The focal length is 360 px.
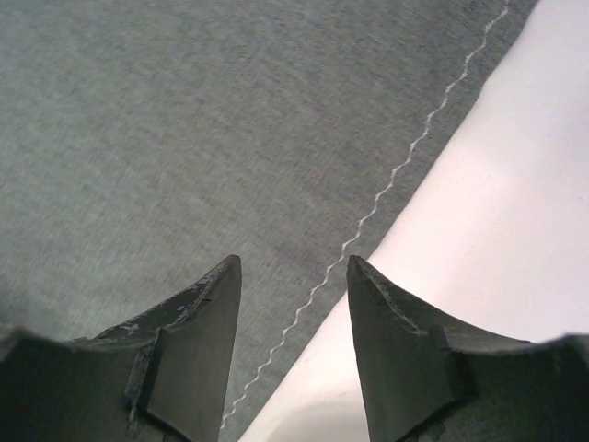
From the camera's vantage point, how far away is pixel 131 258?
29.6 centimetres

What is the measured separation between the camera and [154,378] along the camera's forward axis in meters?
0.057

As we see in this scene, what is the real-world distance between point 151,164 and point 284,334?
0.176m

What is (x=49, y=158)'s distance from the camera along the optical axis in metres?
0.279

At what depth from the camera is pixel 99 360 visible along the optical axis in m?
0.043

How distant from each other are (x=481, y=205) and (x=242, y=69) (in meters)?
0.204

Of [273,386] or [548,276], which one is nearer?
[548,276]

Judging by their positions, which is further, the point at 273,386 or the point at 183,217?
the point at 273,386

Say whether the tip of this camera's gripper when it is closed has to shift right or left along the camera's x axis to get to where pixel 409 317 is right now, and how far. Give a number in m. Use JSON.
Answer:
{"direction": "right", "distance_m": 0.028}

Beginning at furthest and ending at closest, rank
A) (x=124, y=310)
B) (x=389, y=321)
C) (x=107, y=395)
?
(x=124, y=310) > (x=389, y=321) > (x=107, y=395)

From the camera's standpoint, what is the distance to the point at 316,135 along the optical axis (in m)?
0.264

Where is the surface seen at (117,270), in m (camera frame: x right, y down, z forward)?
(-0.151, 0.041, 0.299)

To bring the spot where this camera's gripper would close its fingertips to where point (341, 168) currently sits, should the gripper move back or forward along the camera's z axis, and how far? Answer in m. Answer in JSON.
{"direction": "forward", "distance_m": 0.120}

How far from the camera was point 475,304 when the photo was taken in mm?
290

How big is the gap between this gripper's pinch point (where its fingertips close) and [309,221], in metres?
0.132

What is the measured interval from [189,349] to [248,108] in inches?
8.54

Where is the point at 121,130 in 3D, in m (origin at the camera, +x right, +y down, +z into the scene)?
(-0.134, -0.069, 0.271)

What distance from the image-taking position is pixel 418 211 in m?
0.275

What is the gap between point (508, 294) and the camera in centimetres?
28.7

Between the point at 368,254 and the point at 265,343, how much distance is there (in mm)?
117

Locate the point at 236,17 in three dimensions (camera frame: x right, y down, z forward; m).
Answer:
(-0.043, -0.142, 0.248)

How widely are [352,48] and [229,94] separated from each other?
3.66 inches

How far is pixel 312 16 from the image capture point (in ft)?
0.805

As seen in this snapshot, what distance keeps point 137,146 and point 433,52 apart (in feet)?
0.741

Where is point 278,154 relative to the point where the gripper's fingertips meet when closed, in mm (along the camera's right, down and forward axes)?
(-12, -67, 119)

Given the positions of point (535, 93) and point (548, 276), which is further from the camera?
point (548, 276)

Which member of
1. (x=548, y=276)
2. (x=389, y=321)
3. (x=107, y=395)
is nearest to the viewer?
(x=107, y=395)
